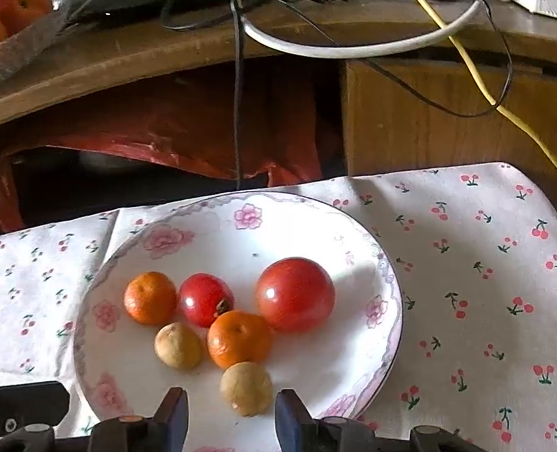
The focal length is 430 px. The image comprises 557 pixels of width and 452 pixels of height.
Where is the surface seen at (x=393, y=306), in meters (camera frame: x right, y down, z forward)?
(0.057, 0.038, 0.206)

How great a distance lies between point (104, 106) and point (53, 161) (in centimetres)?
8.3

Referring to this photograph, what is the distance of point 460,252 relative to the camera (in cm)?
26.3

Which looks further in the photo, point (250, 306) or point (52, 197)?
point (52, 197)

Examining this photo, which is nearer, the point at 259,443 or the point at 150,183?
the point at 259,443

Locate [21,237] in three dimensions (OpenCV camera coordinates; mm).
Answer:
(-228, 3, 337)

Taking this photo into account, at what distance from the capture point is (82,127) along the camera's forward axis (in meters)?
0.390

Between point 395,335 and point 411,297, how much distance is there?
54mm

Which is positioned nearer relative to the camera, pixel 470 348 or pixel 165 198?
pixel 470 348

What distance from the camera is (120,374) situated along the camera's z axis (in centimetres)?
21.3

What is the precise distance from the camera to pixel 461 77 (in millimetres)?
274

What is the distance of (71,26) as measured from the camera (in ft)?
1.274

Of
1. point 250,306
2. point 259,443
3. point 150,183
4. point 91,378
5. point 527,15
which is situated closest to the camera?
point 259,443

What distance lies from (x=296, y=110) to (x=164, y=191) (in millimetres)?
167

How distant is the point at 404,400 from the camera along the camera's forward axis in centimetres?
19.5

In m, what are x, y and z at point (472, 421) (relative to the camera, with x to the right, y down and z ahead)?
(0.099, 0.092, 0.181)

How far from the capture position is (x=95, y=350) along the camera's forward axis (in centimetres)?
21.6

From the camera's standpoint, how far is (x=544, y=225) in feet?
0.857

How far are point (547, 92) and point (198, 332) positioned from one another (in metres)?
0.302

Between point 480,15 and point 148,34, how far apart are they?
0.251m

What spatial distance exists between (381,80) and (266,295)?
6.98 inches

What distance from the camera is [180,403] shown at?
115mm

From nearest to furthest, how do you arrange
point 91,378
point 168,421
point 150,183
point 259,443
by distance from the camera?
point 168,421, point 259,443, point 91,378, point 150,183
